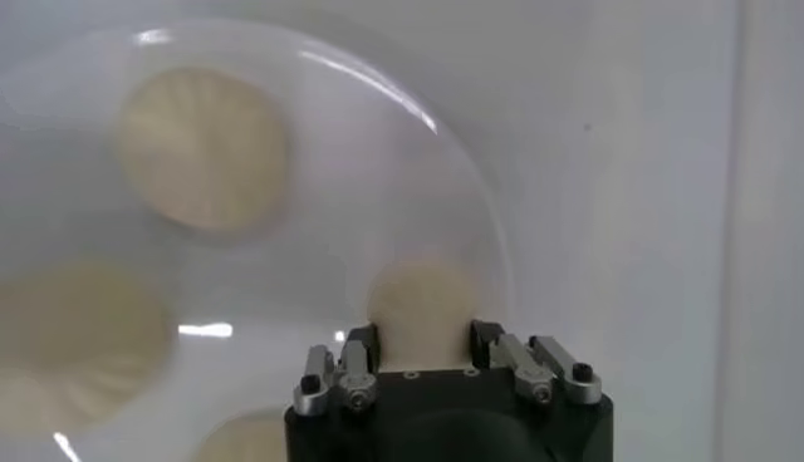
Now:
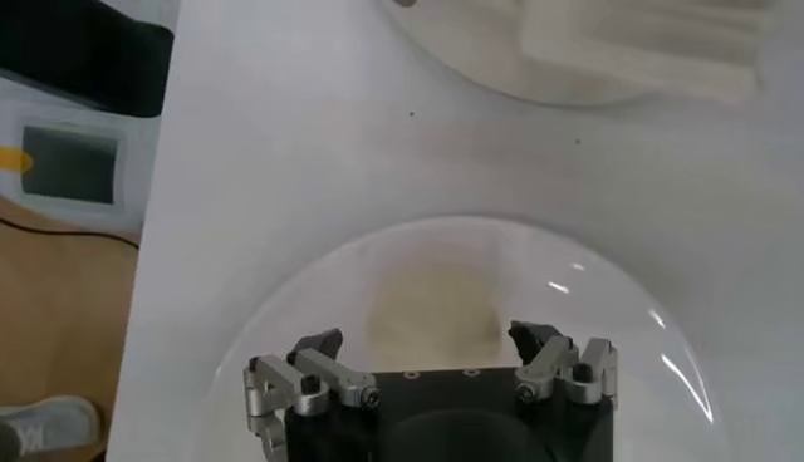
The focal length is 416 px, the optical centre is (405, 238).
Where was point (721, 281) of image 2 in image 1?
[527, 123]
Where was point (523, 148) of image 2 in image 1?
out of view
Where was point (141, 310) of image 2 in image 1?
out of view
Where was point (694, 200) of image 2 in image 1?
[500, 42]
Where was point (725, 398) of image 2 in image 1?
[533, 234]
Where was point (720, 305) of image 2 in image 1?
[527, 146]
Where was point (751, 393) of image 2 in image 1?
[555, 229]
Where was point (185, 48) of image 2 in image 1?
out of view
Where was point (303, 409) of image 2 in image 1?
on the gripper
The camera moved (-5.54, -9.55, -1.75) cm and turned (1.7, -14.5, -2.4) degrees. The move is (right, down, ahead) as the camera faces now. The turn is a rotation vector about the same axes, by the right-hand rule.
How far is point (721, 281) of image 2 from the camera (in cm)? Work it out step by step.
Match in image 1: (527, 123)
Lens distortion: small
With the camera's turn undone = (527, 123) rotated by (-1.7, 14.5, 2.4) degrees = (657, 132)
Disparity in y = 132 - 281 = -149 px
Pixels from centre = 132 - 238 = -106 px
Depth = (focal length * move down - pixels from centre * move ahead) / disparity = (416 * (-9.55) - (-106) * (-1.75)) / (-149) = (-3972.8 - 185.5) / (-149) = -4158.3 / (-149) = 27.9 cm
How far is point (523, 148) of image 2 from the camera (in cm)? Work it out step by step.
Match in image 1: out of view, so can't triangulate
Estimated depth: about 27.1 cm
